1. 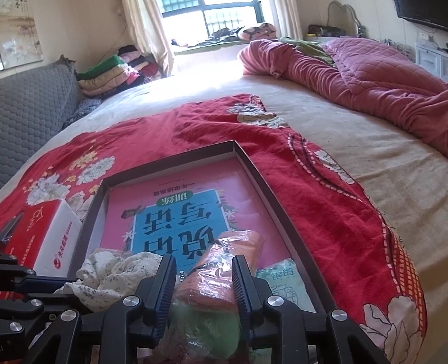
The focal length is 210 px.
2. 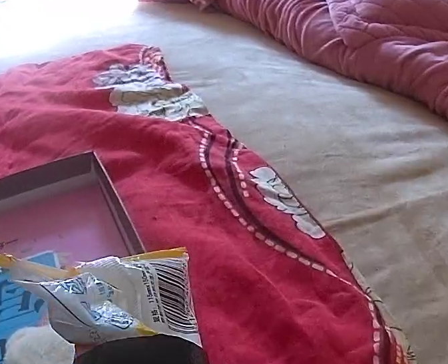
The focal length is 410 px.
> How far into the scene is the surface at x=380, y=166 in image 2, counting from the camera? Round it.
around 36 centimeters
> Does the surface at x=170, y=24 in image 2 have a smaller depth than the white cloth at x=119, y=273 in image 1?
nope
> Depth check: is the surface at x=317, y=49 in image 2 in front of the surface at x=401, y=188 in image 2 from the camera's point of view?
nope
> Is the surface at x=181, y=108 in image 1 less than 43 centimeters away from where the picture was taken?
nope
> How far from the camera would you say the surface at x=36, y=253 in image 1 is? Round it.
around 13 centimeters
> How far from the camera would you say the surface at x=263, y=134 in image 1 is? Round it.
around 36 centimeters
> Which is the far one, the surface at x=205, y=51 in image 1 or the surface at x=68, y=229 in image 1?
the surface at x=205, y=51 in image 1
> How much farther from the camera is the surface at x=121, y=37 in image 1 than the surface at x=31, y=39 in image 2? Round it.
125 centimeters
